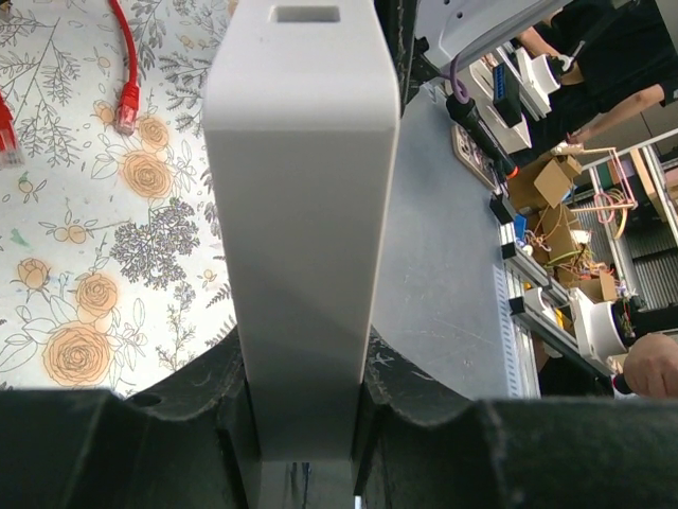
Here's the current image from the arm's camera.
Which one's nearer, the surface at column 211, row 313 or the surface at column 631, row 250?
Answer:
the surface at column 211, row 313
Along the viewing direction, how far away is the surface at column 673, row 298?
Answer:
3.47 m
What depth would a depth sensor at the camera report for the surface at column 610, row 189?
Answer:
4.01 m
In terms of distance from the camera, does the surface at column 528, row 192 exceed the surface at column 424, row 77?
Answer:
yes
